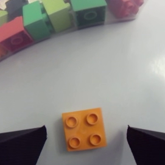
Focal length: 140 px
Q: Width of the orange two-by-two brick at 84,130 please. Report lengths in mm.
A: around 31mm
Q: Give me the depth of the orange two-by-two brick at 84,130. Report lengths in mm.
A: around 104mm
